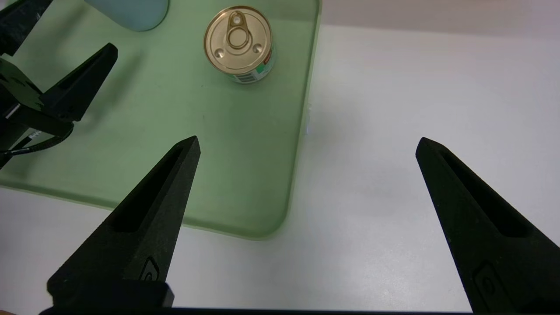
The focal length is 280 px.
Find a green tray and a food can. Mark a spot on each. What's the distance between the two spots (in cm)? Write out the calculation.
Green tray: pixel (168, 99), depth ≈ 31.3 cm
Food can: pixel (238, 36), depth ≈ 26.6 cm
Difference across the image ≈ 9.8 cm
Depth difference = 31.3 - 26.6 = 4.7 cm
Distance = sqrt(difference across the image^2 + depth difference^2) = sqrt(9.8^2 + 4.7^2) = 10.9 cm
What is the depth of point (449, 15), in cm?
27.5
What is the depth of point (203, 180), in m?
0.299
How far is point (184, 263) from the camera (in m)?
0.297
